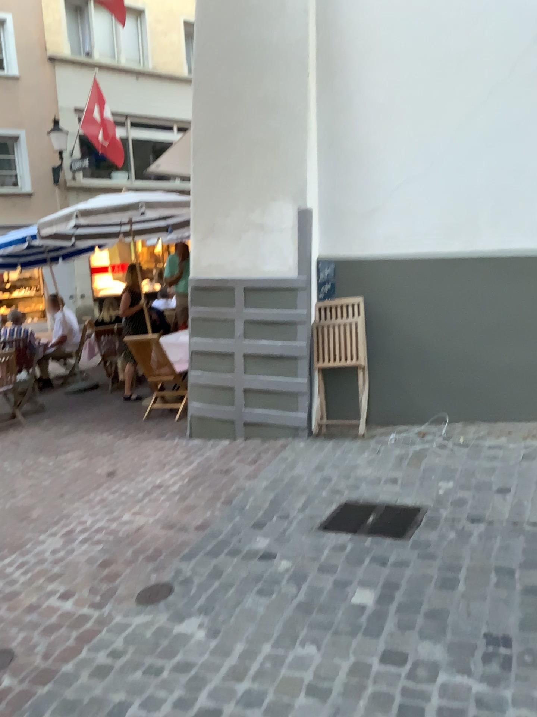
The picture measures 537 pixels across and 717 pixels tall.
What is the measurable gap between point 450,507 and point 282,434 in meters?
1.78

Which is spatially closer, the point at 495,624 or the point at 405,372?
the point at 495,624

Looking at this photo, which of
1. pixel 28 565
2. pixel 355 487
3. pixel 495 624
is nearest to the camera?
pixel 495 624

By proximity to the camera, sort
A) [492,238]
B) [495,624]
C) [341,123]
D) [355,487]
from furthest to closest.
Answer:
[341,123] → [492,238] → [355,487] → [495,624]

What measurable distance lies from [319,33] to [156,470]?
3.45 m

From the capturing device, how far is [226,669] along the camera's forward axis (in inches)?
85.7

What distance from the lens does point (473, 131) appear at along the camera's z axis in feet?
13.0

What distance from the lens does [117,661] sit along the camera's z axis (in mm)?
2344

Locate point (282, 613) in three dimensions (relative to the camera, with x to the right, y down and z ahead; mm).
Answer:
(63, 1087, 2473)

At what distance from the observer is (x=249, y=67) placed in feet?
14.9

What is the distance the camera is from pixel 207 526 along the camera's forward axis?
3.44m

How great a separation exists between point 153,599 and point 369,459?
184 centimetres

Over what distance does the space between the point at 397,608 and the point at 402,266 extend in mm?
2603

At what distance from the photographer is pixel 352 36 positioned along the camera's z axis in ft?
13.9

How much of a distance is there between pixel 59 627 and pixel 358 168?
11.4ft

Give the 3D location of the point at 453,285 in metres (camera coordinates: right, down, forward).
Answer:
(1.30, -0.46, 4.19)

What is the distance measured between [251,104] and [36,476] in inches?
135

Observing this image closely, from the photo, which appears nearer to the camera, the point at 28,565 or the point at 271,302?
the point at 28,565

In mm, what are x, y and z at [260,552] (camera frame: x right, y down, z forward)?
(-37, 1023, 3039)

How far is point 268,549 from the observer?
3057 millimetres

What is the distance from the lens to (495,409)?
416 centimetres

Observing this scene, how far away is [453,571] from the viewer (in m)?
2.57
